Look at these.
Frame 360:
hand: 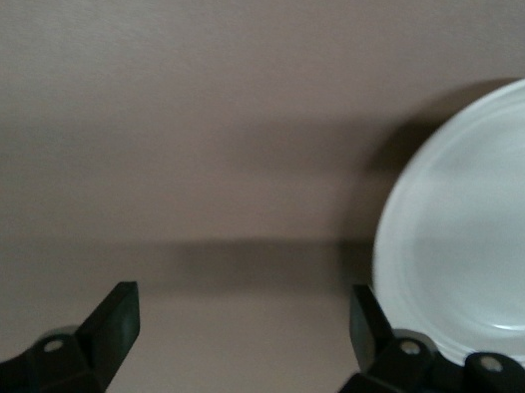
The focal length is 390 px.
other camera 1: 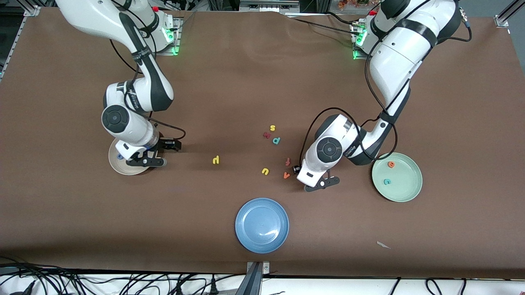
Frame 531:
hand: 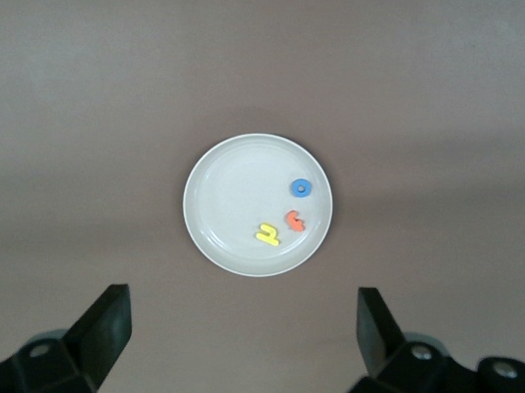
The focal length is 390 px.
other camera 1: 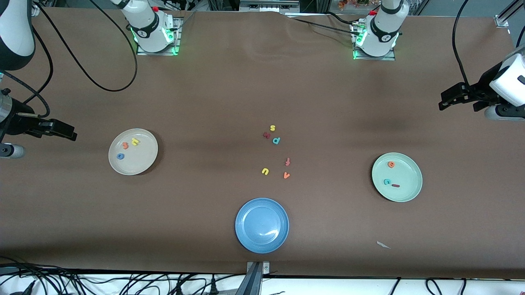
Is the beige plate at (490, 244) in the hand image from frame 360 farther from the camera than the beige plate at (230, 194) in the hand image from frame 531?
No
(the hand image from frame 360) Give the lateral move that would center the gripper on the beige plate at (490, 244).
Right by 5 inches
